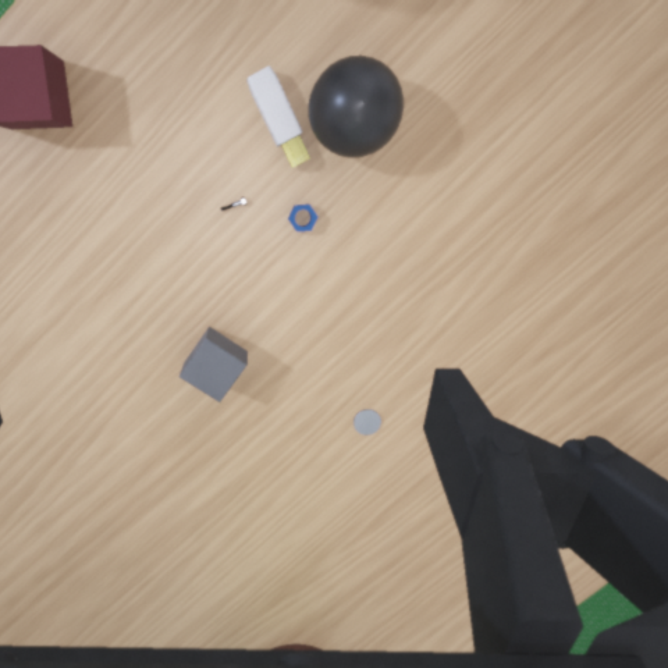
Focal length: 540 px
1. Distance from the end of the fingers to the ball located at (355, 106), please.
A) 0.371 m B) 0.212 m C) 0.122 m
B
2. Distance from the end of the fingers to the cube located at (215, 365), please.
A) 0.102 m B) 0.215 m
B
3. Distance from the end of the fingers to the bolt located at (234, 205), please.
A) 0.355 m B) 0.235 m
B
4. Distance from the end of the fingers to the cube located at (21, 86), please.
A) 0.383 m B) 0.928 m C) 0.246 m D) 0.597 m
C
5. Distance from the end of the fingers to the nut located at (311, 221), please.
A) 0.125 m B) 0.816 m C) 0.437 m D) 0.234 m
D
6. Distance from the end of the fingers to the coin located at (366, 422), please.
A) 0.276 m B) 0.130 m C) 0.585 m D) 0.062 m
A
